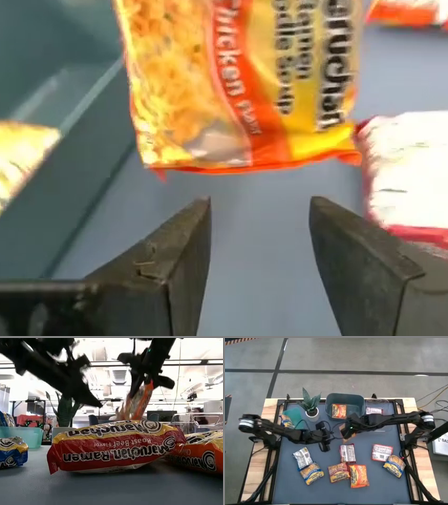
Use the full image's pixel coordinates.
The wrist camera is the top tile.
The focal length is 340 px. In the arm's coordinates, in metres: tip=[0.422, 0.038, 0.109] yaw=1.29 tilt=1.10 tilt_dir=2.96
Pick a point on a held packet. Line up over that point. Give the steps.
Held packet: pixel (238, 54)
Going straight down, the gripper lands at: (284, 313)
Error right in the image ≈ -0.004 m
Error up in the image ≈ 0.065 m
Image right, in the arm's axes = (cos(yaw), sin(yaw)) = (cos(1.29), sin(1.29)) = (0.277, 0.961)
Image up, in the arm's axes = (-sin(yaw), cos(yaw)) = (-0.961, 0.277)
Move = error right × image right + error up × image up = -0.004 × (0.277, 0.961) + 0.065 × (-0.961, 0.277) = (-0.064, 0.014) m
New position = tip + move = (0.422, 0.038) + (-0.064, 0.014) = (0.358, 0.052) m
Length of the move = √((-0.064)² + 0.014²) = 0.066 m
Lined up already (within 0.02 m)? 0.066 ≥ 0.02, so no
